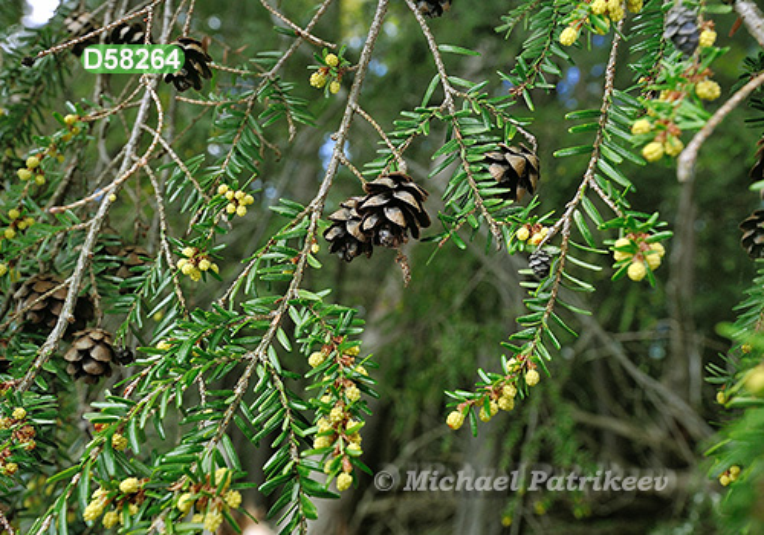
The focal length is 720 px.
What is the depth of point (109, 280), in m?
0.20
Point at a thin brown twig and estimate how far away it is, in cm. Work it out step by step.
Pixel: (384, 138)
Endpoints: (356, 104), (407, 171)
Size in the image = √((407 − 356)² + (171 − 104)²) = 84 px
True size ≈ 1.9 cm
Distance = focal length × true size / size in the image = 720 × 1.9 / 84 = 16.3 cm
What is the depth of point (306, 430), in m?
0.14
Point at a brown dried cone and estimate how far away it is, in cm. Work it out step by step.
Pixel: (49, 304)
Endpoints: (14, 294), (92, 315)
Size in the image = √((92 − 14)² + (315 − 294)²) = 81 px
True size ≈ 2.1 cm
Distance = focal length × true size / size in the image = 720 × 2.1 / 81 = 18.7 cm
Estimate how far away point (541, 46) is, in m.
0.17
